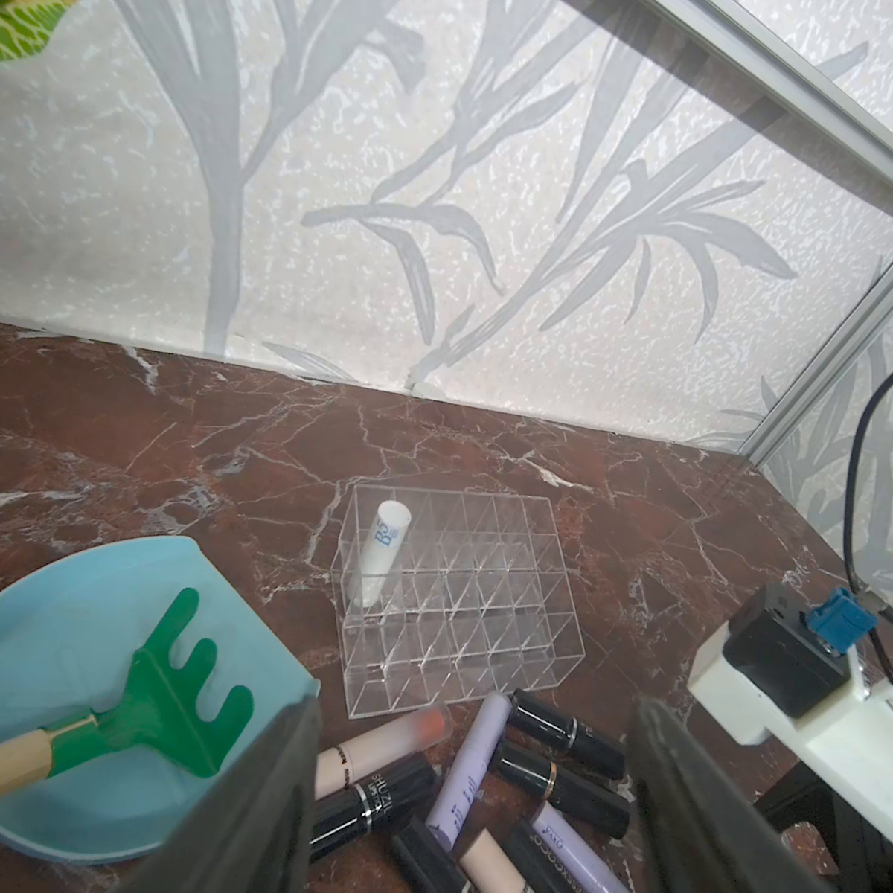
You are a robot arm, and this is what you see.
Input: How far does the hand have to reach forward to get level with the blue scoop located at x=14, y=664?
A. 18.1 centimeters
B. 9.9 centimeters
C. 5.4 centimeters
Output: B
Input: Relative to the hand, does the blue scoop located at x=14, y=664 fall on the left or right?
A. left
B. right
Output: A
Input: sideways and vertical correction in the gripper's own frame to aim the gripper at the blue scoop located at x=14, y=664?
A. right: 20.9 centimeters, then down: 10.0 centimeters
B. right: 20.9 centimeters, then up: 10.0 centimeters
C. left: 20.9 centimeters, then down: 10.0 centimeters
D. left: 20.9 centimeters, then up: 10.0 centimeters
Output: C
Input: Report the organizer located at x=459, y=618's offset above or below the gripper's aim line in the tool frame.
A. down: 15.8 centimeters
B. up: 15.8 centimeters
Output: A
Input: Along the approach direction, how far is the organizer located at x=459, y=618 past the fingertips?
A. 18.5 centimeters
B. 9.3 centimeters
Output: A
